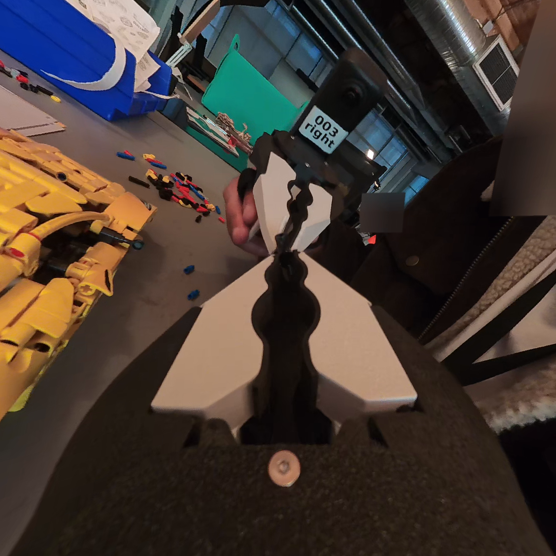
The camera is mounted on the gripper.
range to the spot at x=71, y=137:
328 millimeters
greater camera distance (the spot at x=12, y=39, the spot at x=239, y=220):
The spot at x=12, y=39
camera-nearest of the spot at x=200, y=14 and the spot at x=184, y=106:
The spot at x=184, y=106
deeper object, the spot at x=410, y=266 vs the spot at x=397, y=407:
The spot at x=410, y=266
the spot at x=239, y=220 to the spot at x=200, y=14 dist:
1414 millimeters
